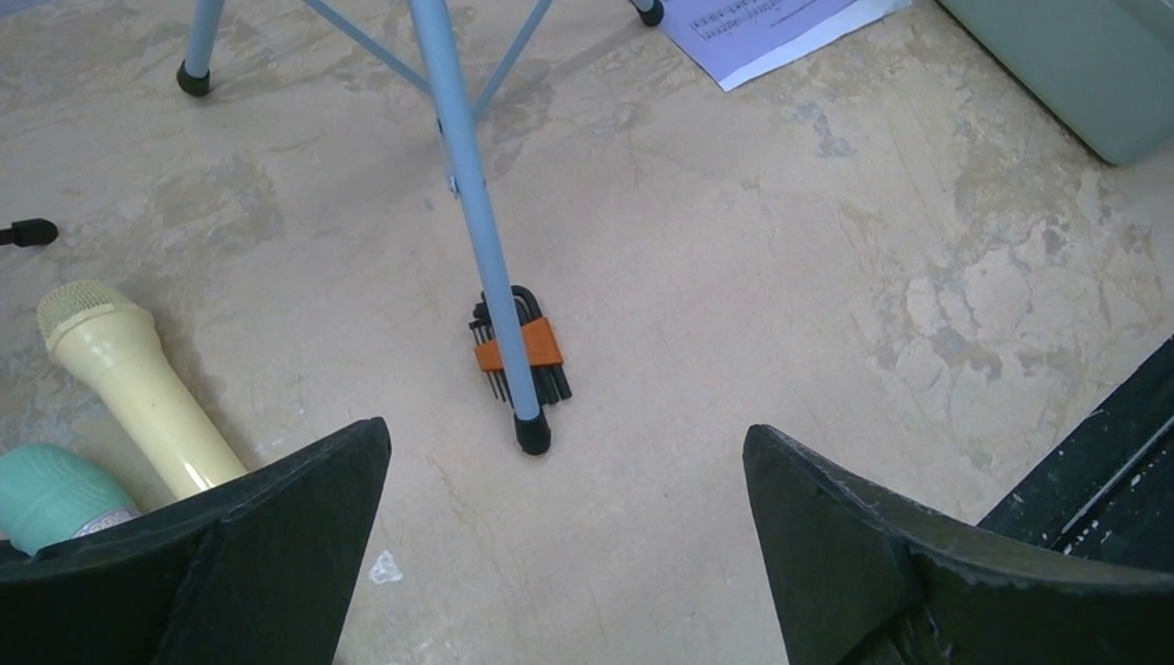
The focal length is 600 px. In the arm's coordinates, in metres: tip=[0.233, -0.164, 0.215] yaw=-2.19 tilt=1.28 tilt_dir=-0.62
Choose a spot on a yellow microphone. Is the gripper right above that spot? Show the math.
Yellow microphone: at (132, 389)
Going straight down, the gripper lands at: (568, 536)
Error right in the picture ≈ -0.234 m
Error up in the picture ≈ 0.064 m
Picture right, in the arm's axes = (cos(yaw), sin(yaw)) = (cos(-2.19), sin(-2.19)) = (-0.580, -0.814)
Picture up, in the arm's axes = (-sin(yaw), cos(yaw)) = (0.814, -0.580)
Move = error right × picture right + error up × picture up = -0.234 × (-0.580, -0.814) + 0.064 × (0.814, -0.580) = (0.188, 0.153) m
Goal = tip + move = (0.233, -0.164) + (0.188, 0.153) = (0.421, -0.011) m
Length of the move = √(0.188² + 0.153²) = 0.242 m
Lined up (within 0.02 m)? 0.242 ≥ 0.02, so no
